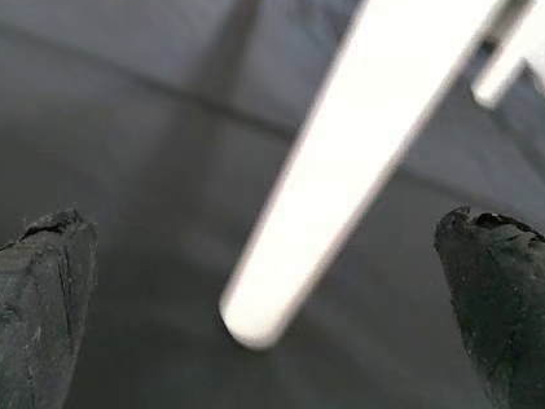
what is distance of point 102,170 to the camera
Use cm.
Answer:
27.4cm.
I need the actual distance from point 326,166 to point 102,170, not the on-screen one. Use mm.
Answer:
158mm.
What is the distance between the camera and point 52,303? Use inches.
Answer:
3.0in.
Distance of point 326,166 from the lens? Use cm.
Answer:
15.9cm.
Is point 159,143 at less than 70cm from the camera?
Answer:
Yep.
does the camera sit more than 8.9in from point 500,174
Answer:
Yep.
